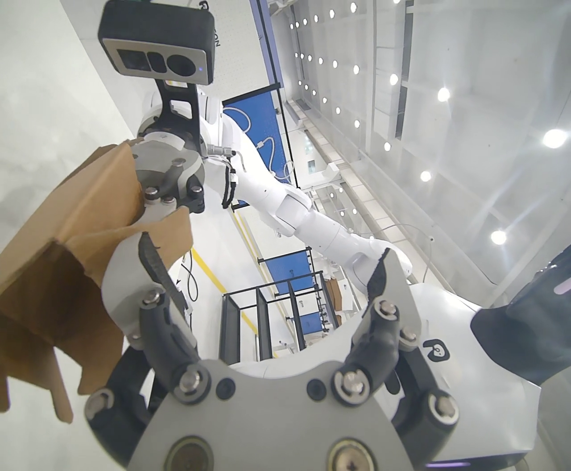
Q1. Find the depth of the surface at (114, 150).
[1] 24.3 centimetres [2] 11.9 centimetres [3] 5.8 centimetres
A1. [2] 11.9 centimetres

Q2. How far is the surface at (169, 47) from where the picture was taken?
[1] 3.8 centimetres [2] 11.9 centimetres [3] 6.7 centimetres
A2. [2] 11.9 centimetres

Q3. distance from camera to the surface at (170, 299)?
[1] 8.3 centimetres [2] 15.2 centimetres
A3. [1] 8.3 centimetres

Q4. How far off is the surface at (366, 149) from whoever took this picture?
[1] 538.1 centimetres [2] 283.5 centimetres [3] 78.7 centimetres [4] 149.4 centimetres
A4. [1] 538.1 centimetres

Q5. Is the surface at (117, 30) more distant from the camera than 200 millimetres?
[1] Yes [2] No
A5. [2] No

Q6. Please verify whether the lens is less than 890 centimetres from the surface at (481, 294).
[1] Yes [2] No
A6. [1] Yes

